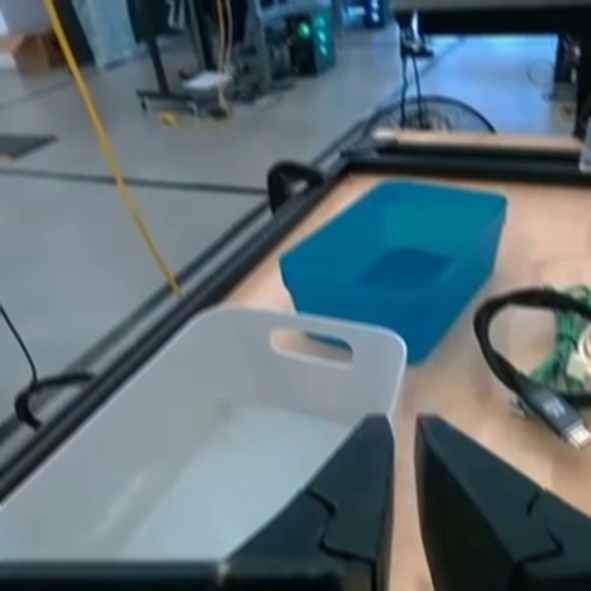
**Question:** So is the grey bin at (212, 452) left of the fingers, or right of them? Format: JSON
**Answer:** {"value": "left"}

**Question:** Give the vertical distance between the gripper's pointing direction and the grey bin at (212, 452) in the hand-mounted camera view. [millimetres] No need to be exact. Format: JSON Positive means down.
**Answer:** {"down_mm": 143}

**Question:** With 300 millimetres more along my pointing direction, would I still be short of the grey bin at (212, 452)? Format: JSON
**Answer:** {"value": false}

